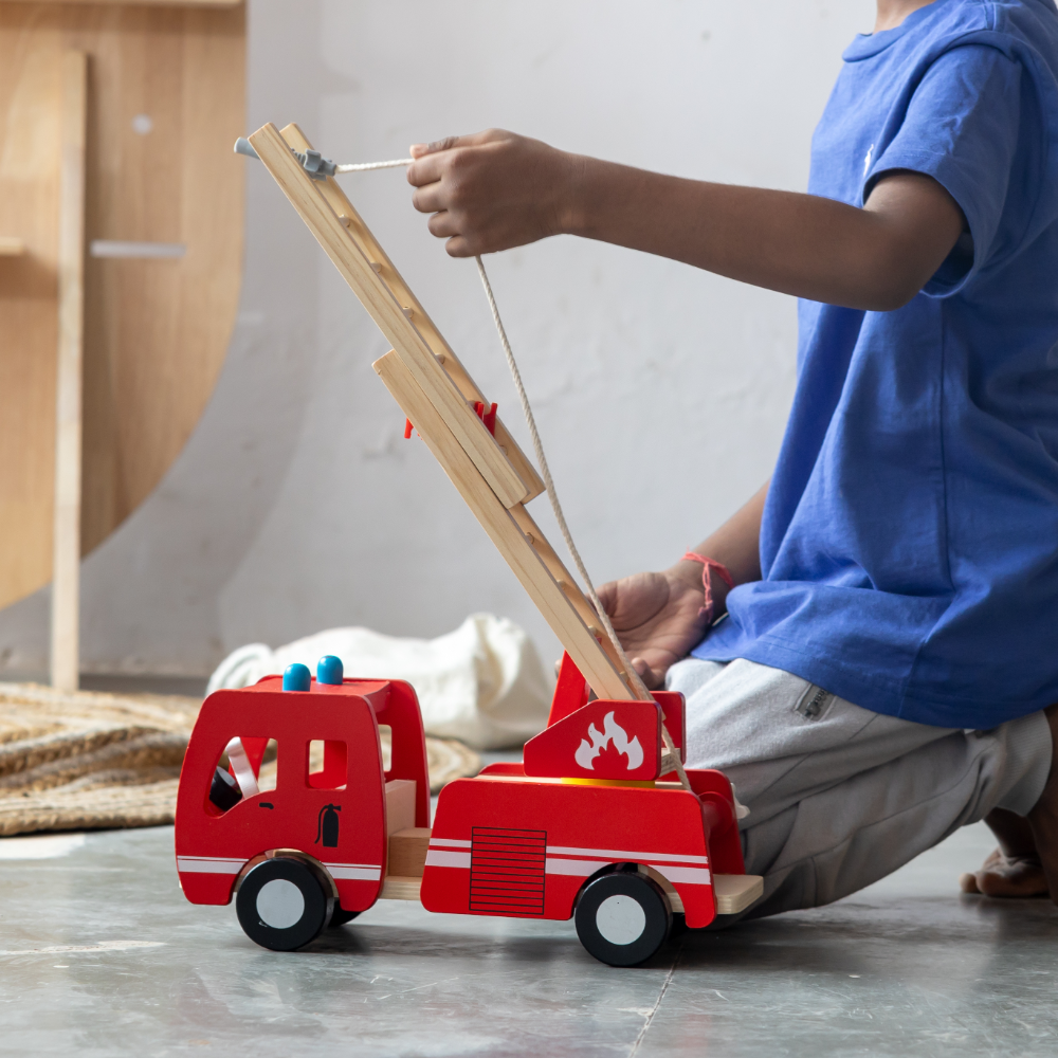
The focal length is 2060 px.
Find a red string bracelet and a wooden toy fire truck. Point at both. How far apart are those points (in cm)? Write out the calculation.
Red string bracelet: pixel (706, 581), depth ~ 125.7 cm
Wooden toy fire truck: pixel (499, 817), depth ~ 104.5 cm
Gap in the image plane ~ 16.8 cm
Depth gap = 125.7 - 104.5 = 21.2 cm
Total distance = sqrt(gap in the image plane**2 + depth gap**2) = sqrt(16.8**2 + 21.2**2) = 27.0 cm
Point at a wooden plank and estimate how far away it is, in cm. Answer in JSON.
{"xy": [72, 380], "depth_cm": 214.0}
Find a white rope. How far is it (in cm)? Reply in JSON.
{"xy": [547, 486], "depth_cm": 105.0}
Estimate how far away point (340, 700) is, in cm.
105.1
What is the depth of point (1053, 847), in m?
1.164
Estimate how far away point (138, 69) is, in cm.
220.1
